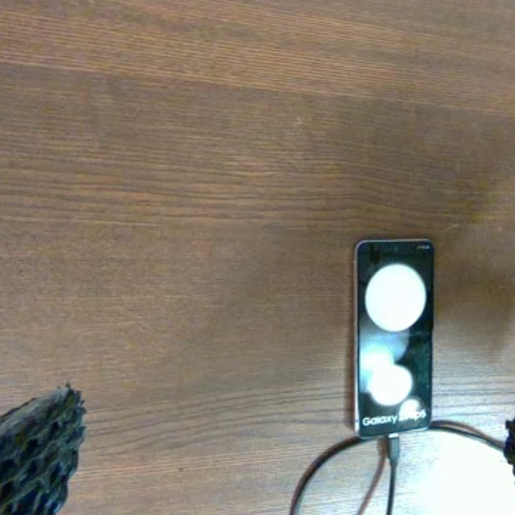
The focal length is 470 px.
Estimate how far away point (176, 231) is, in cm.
34.0
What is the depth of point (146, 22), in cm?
32.4
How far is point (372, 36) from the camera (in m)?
0.372
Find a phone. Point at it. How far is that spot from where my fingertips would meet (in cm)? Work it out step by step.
Where the fingertips would meet: at (300, 422), depth ≈ 9.5 cm
Phone: at (395, 262), depth ≈ 38.2 cm
Forward = object depth - fingertip depth = 38.2 - 9.5 = 28.7 cm
Right of the fingertips ≈ 7.5 cm
Down from the fingertips ≈ -3.0 cm
Straight-line distance = √(forward² + right² + down²) = √(28.7² + 7.5² + (-3.0)²) = 29.8 cm
